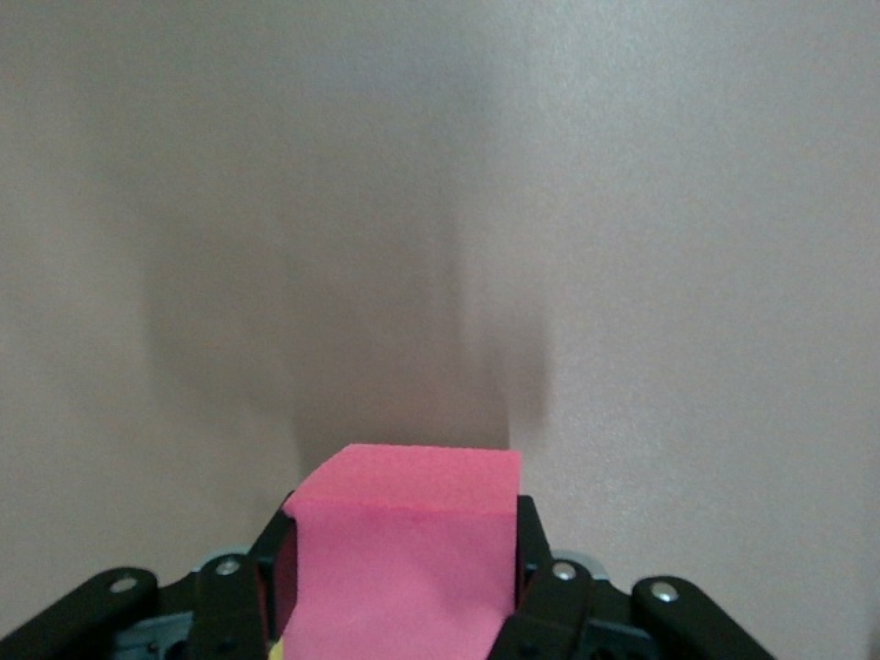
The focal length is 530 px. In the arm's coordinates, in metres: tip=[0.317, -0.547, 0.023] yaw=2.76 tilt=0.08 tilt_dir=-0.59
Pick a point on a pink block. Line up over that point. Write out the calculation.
Pink block: at (407, 528)
Spot straight below the gripper: (410, 537)
Error right in the image ≈ 0.003 m
Error up in the image ≈ 0.016 m
Image right, in the arm's axes = (cos(yaw), sin(yaw)) = (cos(2.76), sin(2.76)) = (-0.928, 0.372)
Image up, in the arm's axes = (-sin(yaw), cos(yaw)) = (-0.372, -0.928)
Move = error right * image right + error up * image up = 0.003 * (-0.928, 0.372) + 0.016 * (-0.372, -0.928) = (-0.009, -0.014) m
Goal = tip + move = (0.317, -0.547) + (-0.009, -0.014) = (0.308, -0.561) m
Length of the move = sqrt((-0.009)^2 + (-0.014)^2) = 0.017 m
Lined up before the move (within 0.02 m)? 0.017 < 0.02, so yes
